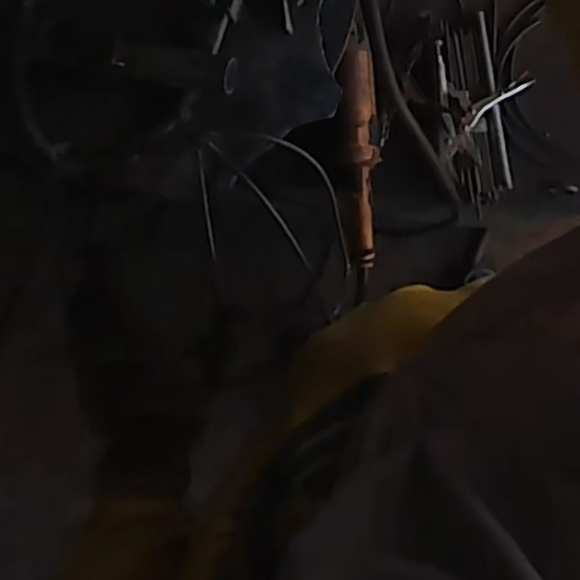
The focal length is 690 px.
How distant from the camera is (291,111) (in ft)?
1.966

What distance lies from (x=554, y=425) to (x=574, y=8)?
0.644 ft

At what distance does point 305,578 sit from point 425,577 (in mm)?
42

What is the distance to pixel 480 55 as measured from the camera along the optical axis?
0.868 m

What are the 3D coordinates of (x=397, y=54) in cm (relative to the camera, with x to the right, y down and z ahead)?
(14.6, -32.1, 87.6)

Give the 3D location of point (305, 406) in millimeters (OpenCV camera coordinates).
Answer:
(11, 61, 416)

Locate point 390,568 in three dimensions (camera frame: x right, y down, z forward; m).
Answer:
(0.033, 0.083, 0.236)

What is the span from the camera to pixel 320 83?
0.594 metres

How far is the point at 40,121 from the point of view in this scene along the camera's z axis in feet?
1.957

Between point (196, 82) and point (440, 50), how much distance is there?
0.413 metres

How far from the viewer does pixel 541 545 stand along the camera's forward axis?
0.753 feet

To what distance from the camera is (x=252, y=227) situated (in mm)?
688

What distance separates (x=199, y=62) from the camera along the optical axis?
0.582 m

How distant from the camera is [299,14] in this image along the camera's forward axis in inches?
23.47

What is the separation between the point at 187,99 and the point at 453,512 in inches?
17.65

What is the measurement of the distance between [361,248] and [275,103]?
1.013 feet

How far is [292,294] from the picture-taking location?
725 mm
